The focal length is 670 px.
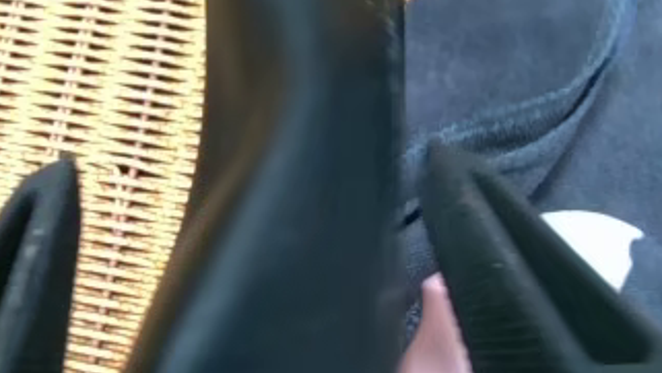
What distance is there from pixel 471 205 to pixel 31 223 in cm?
6.8

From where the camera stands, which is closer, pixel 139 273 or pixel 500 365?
pixel 500 365

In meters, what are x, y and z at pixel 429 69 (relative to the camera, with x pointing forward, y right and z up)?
(0.222, 0.030, 0.037)

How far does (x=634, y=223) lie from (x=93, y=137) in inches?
6.70

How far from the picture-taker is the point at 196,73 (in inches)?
9.30

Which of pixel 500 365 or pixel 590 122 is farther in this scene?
pixel 590 122

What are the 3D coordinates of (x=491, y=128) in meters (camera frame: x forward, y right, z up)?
(0.200, 0.044, 0.016)

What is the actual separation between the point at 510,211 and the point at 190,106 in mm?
148

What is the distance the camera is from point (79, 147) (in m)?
0.220

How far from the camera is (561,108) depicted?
20.5 cm

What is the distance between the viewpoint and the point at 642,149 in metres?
0.219

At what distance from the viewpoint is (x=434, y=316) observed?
0.186 m

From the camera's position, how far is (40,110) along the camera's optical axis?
0.221 meters

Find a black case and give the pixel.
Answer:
[281, 176]

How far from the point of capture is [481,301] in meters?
0.107

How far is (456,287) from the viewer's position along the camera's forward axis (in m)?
0.115

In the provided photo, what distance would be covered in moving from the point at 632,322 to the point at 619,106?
0.479 feet
